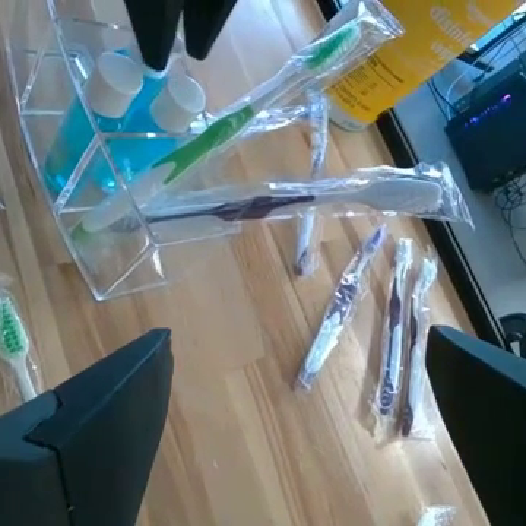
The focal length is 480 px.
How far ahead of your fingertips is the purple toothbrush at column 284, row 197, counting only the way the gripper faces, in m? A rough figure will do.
0.13
